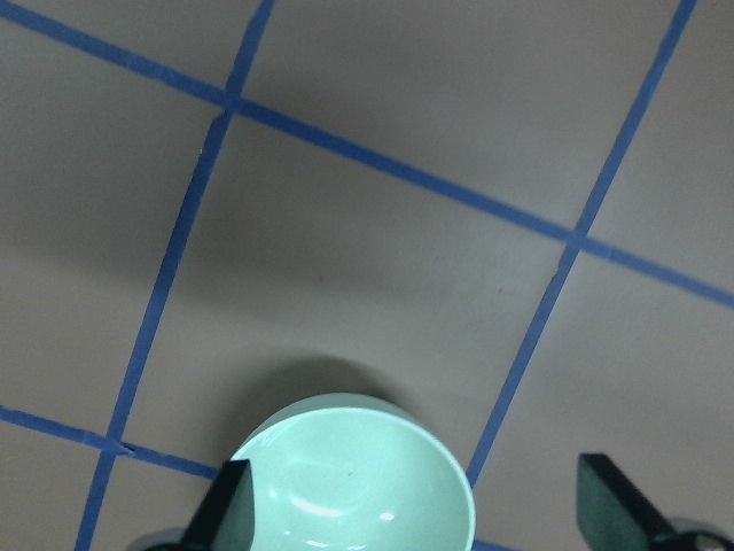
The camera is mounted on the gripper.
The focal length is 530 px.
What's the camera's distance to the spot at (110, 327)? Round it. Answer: 13 inches
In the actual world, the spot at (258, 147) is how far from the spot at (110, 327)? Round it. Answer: 6 inches
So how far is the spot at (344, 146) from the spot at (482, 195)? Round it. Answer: 4 inches
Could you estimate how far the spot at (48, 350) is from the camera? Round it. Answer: 13 inches
